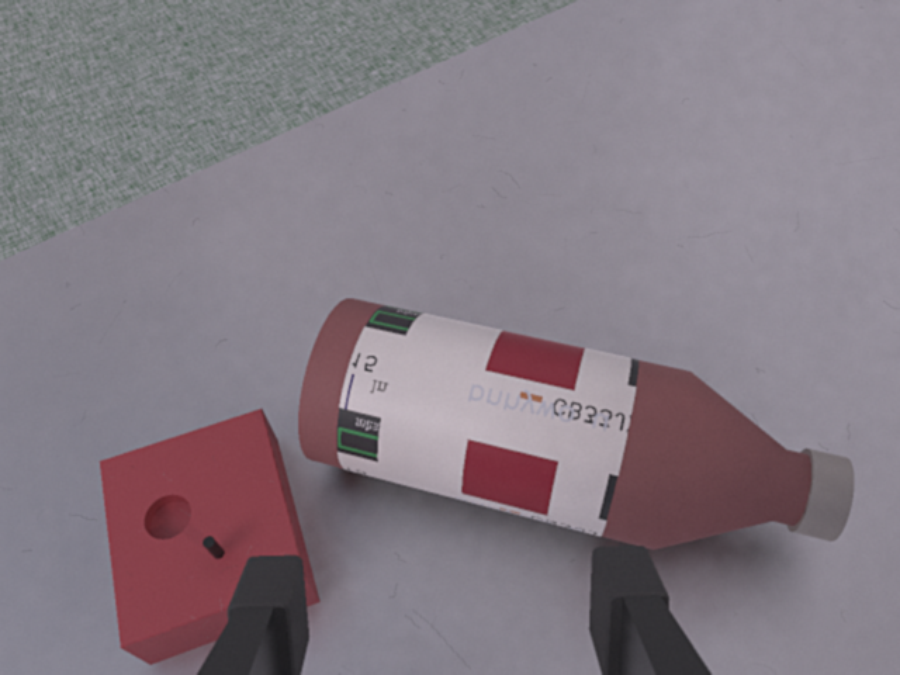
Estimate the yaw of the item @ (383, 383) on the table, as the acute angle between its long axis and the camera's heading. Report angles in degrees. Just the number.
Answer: 70
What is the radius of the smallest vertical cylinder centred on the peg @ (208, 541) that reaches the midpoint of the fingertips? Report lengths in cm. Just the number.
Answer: 10
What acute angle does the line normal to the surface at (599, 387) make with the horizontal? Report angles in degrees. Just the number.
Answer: 84
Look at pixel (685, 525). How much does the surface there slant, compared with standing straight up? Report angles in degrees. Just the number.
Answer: 16
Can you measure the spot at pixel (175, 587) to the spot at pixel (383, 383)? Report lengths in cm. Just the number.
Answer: 10
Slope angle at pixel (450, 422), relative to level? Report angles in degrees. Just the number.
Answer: 37
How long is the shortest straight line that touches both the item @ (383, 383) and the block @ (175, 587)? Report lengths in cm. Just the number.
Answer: 1
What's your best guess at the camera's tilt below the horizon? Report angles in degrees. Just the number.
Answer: 56
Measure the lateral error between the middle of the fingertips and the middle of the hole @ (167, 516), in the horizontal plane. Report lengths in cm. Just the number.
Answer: 12
